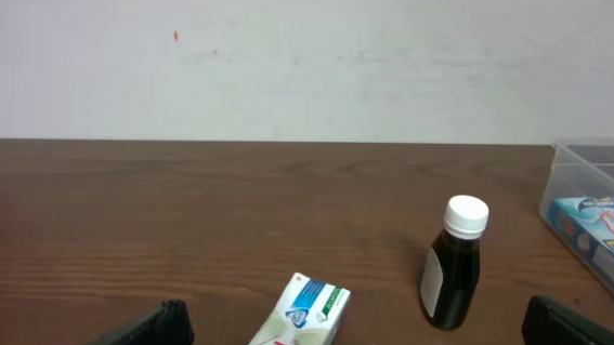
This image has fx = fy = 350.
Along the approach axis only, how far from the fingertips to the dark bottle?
6 in.

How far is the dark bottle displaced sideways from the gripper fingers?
3 in right.

